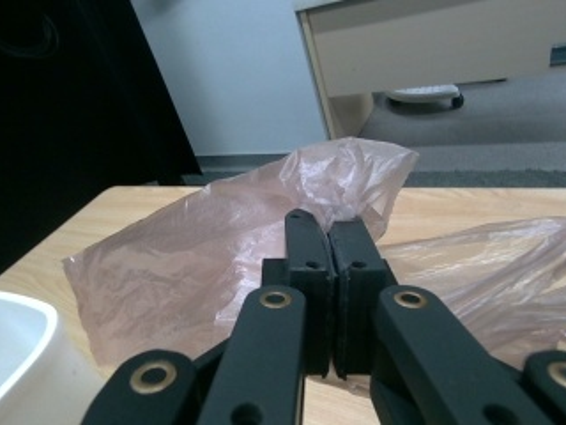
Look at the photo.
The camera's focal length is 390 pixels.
the depth at pixel (101, 124)? Reply in plain English. That's 1.64 m.
Can you tell if pixel (232, 128) is more than 5 m away from the camera? no
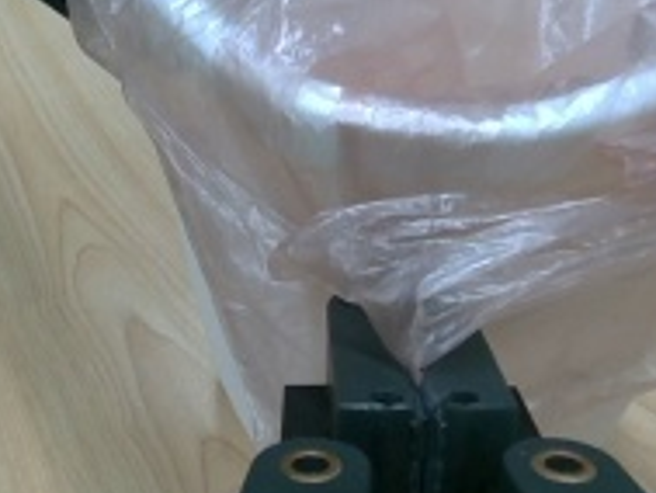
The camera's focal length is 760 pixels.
the depth at pixel (393, 300)? Reply in plain English. That's 0.09 m.
Can you tell if pixel (147, 376) is more than 0.17 m away from the camera? yes
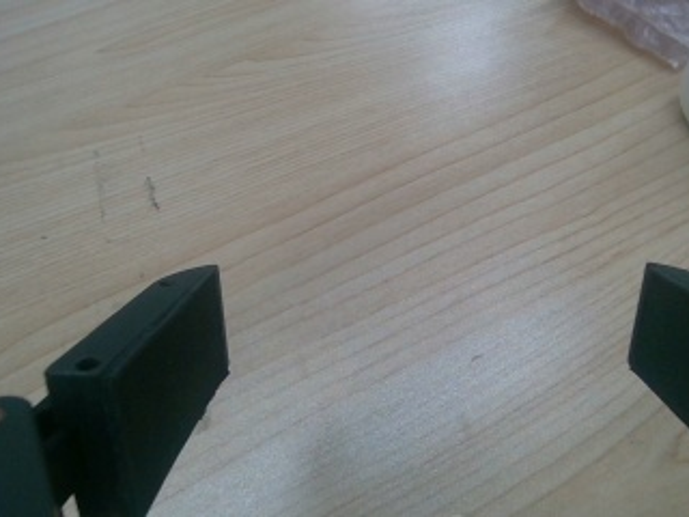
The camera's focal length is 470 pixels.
the depth at pixel (591, 425)? Reply in plain English. That's 0.13 m.
Can you tell if pixel (526, 231) is more than 0.3 m away from the camera? no
